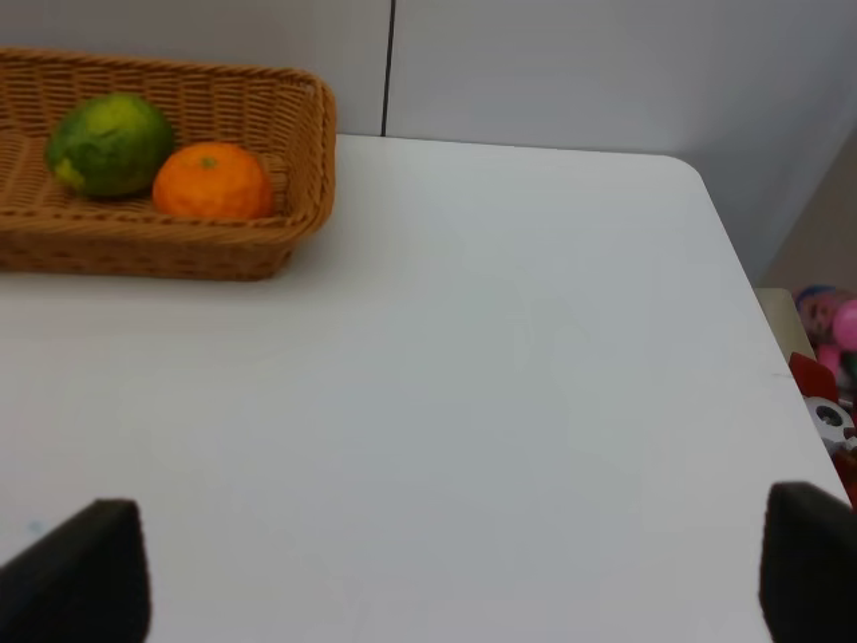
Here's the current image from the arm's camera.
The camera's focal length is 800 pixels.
Euclidean distance to the orange from fingertips: 17.0in
